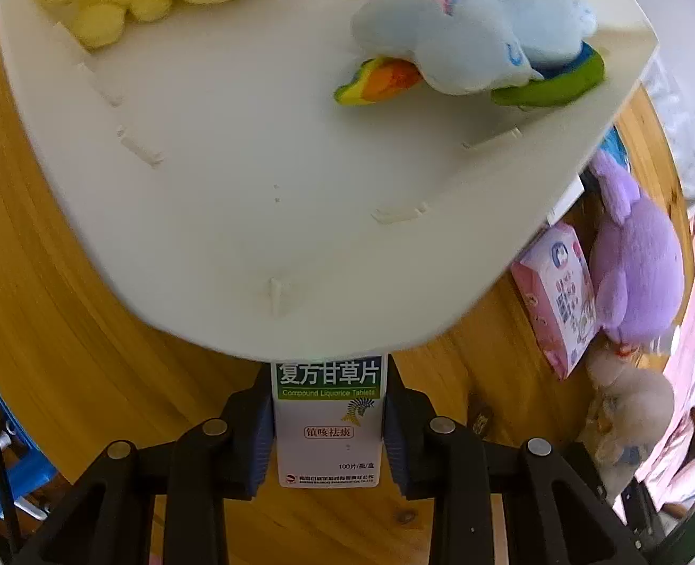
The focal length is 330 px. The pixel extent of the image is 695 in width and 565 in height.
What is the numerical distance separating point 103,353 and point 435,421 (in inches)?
4.34

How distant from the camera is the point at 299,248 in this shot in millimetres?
115

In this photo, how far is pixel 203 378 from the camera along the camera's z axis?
0.110 meters

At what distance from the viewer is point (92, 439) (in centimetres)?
8.7

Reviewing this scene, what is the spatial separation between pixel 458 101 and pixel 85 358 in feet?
0.606

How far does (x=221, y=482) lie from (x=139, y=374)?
6.1cm

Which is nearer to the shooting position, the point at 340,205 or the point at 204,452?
the point at 204,452

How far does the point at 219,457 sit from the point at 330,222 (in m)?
0.086

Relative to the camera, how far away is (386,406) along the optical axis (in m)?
0.096

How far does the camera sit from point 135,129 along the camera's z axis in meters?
0.085

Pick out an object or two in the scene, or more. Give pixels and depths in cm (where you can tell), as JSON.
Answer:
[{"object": "pink tissue pack", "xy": [559, 292], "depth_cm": 15.0}, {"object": "white medicine box", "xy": [329, 378], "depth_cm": 9.5}, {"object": "white bin", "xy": [230, 191], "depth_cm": 10.4}, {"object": "blue pony plush", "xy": [474, 27]}]

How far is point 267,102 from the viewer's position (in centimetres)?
10.6

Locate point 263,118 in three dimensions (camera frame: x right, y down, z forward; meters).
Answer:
(-0.030, -0.060, 0.106)

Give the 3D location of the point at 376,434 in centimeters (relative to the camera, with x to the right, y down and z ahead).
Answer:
(1.0, 4.9, 9.6)

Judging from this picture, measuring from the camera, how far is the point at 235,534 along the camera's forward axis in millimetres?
126

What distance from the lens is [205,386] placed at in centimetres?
11.0

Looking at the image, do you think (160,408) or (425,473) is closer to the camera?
(425,473)
